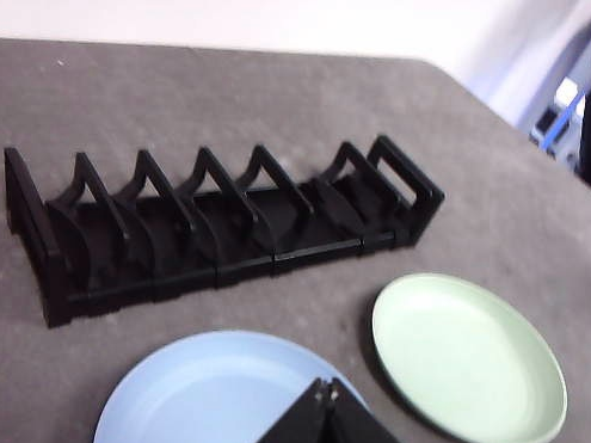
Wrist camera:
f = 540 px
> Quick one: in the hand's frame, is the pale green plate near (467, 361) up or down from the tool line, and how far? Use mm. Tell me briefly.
The gripper should go 183 mm down.
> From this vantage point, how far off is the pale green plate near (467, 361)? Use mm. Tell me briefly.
The depth at the pale green plate is 533 mm.
